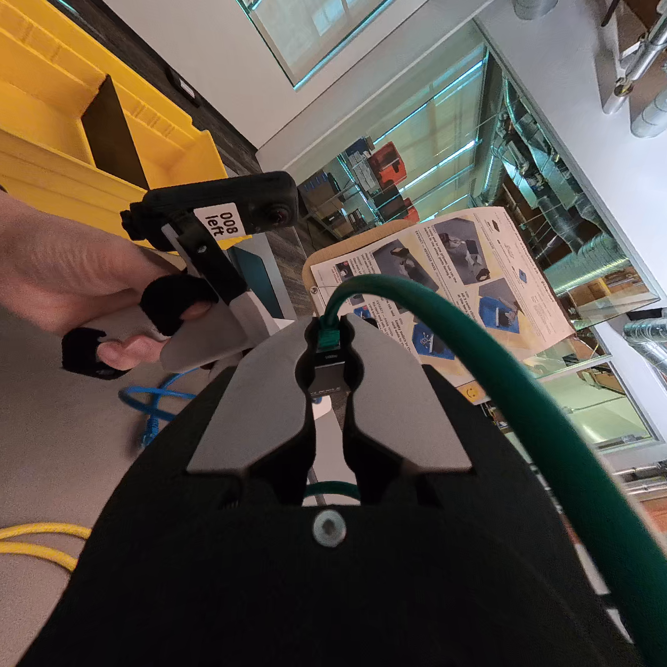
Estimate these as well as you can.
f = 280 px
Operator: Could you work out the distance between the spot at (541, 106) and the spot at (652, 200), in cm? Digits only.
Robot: 111.3
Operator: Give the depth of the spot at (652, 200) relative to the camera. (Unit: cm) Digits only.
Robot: 202.5
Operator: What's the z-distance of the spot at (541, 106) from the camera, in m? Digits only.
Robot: 2.285
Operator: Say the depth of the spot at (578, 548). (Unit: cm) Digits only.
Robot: 380.8
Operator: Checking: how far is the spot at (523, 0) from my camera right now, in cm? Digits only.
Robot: 223.9
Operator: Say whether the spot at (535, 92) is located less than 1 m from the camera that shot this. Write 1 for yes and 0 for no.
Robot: 0
